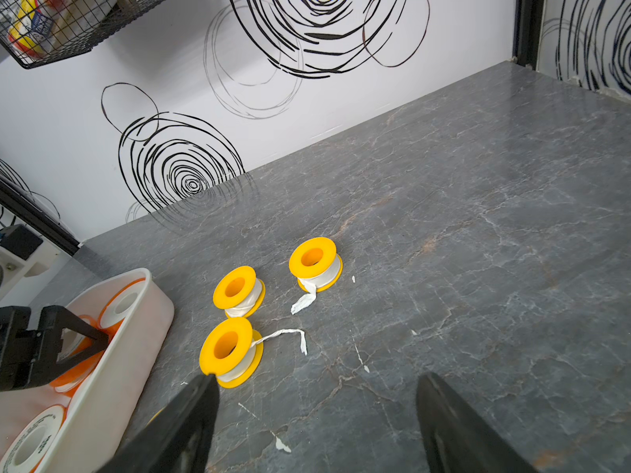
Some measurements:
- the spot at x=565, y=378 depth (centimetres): 17
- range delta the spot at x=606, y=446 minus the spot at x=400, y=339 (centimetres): -8
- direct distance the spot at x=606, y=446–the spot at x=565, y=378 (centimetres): 3
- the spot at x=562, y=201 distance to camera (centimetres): 25
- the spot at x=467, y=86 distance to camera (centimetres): 48
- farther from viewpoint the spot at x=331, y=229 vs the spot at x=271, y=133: spot at x=271, y=133
